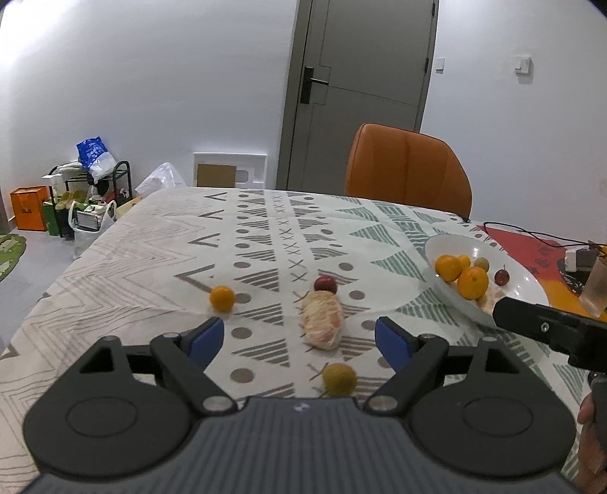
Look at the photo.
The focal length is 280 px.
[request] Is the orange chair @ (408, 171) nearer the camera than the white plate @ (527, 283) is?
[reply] no
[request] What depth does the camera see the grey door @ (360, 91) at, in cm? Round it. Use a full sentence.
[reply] Measured from the camera, the grey door @ (360, 91) is 149 centimetres away.
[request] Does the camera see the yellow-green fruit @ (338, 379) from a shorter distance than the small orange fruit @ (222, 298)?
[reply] yes
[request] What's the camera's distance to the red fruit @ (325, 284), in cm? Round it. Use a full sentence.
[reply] In camera coordinates, the red fruit @ (325, 284) has a depth of 29 centimetres.
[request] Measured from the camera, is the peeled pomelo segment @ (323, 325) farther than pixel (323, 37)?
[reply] no
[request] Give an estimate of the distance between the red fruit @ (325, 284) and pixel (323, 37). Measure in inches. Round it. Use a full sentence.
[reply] In the real scene, the red fruit @ (325, 284) and pixel (323, 37) are separated by 64 inches, point to point.
